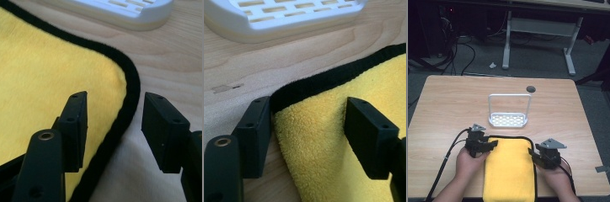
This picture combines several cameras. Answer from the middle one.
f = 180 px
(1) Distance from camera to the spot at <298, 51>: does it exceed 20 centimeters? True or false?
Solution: False.
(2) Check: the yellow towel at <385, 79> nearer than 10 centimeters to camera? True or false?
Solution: False.
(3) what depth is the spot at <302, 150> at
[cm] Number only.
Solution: 8.9
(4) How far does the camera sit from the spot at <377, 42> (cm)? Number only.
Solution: 19.9
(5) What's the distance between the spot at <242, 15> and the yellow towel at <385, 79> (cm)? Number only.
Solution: 11.6
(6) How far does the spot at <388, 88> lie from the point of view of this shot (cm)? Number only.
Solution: 14.9
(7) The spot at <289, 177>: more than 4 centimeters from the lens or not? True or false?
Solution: True.
